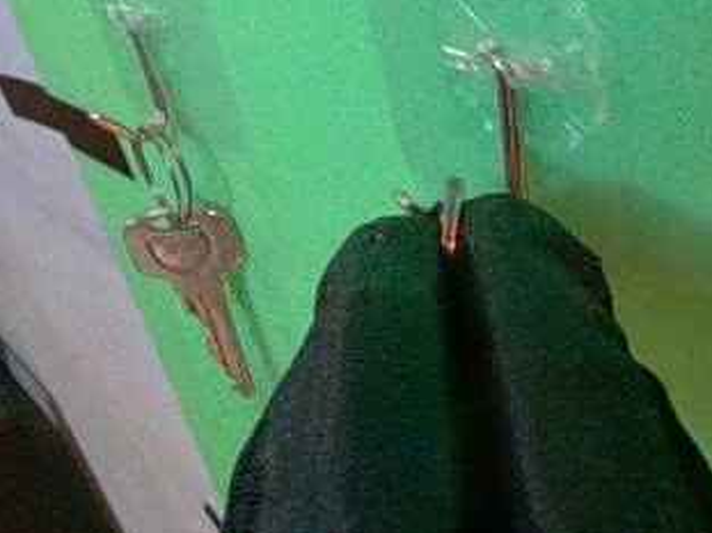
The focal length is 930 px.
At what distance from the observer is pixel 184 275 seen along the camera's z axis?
202mm

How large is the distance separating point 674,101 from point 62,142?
22.3 centimetres

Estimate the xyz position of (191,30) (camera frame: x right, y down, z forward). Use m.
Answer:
(-0.031, -0.044, 0.167)

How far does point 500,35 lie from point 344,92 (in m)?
0.036

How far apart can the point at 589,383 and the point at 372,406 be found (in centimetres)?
1.7

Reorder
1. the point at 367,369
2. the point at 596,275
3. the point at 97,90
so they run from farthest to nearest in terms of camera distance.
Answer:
the point at 97,90, the point at 596,275, the point at 367,369

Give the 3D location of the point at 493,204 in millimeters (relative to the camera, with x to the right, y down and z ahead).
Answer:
(15, -7, 102)

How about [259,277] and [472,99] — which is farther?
[259,277]

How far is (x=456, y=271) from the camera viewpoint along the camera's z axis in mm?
96

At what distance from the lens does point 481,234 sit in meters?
0.096

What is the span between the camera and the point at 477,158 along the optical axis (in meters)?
0.119

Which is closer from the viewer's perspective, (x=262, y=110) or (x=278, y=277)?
(x=262, y=110)

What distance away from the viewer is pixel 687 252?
100 millimetres

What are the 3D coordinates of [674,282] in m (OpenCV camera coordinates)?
(0.036, 0.002, 0.104)

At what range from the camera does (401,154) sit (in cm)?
13.2

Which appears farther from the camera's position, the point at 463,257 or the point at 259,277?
the point at 259,277

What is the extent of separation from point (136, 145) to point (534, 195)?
0.376ft

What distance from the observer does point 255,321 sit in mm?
219

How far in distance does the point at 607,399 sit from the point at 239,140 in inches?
4.64

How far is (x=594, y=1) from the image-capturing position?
0.091m

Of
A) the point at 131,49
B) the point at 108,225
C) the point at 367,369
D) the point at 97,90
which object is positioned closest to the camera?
the point at 367,369

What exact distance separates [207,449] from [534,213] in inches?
9.75

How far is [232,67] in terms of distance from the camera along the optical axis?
0.529ft
